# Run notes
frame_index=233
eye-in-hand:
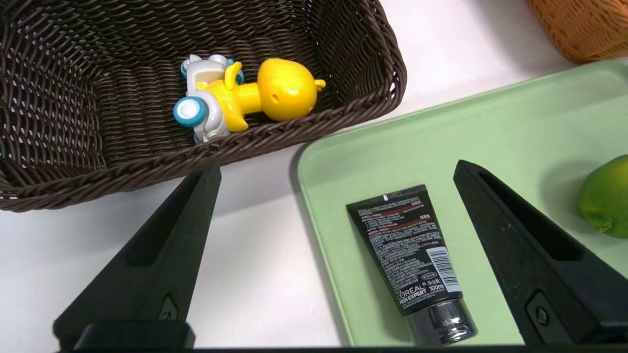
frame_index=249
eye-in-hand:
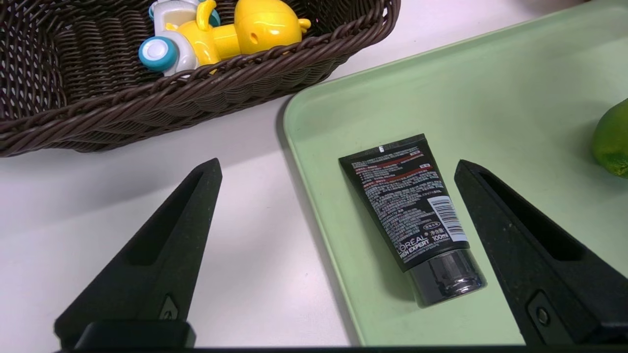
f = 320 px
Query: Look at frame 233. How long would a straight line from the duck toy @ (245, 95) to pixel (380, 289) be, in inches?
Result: ~8.0 inches
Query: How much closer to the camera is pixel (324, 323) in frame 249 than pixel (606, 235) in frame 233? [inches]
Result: 2.1 inches
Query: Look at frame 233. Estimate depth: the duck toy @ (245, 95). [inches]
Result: ~10.7 inches
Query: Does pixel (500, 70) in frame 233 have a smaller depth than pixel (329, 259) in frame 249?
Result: No
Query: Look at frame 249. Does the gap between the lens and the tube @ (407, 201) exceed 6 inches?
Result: Yes
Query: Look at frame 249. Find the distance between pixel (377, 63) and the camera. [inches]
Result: ~11.9 inches
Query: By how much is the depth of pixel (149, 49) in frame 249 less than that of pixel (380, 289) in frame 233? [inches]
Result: 2.1 inches
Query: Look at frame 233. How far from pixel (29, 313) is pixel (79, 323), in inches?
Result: ~11.7 inches
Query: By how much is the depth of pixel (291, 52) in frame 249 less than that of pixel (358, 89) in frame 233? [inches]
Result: 3.2 inches
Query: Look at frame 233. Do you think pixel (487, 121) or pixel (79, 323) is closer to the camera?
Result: Pixel (79, 323)
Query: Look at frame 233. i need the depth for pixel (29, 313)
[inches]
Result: ~10.5 inches
